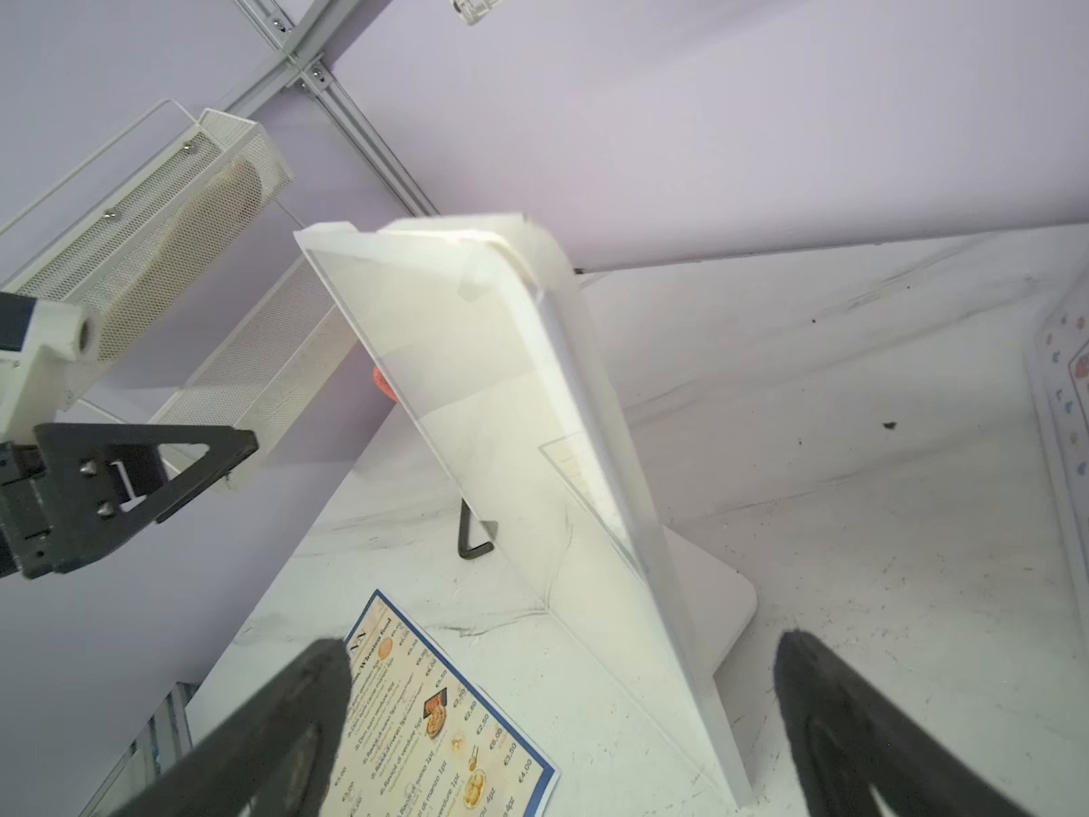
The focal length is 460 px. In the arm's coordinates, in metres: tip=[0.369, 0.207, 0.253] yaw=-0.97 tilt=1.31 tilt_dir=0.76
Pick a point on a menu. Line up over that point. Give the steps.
Menu: pixel (435, 756)
Going straight down, the gripper lands at: (798, 809)
Offset right in the picture ≈ -0.256 m
Offset up in the picture ≈ 0.043 m
Picture right, in the arm's axes = (cos(yaw), sin(yaw)) = (cos(-0.97), sin(-0.97)) = (0.565, -0.825)
Picture up, in the arm's axes = (-sin(yaw), cos(yaw)) = (0.825, 0.565)
Move = offset right × picture right + offset up × picture up = -0.256 × (0.565, -0.825) + 0.043 × (0.825, 0.565) = (-0.109, 0.235) m
New position = tip + move = (0.369, 0.207) + (-0.109, 0.235) = (0.260, 0.442) m
Length of the move = √((-0.109)² + 0.235²) = 0.259 m
Already lined up (within 0.02 m)? 0.259 ≥ 0.02, so no
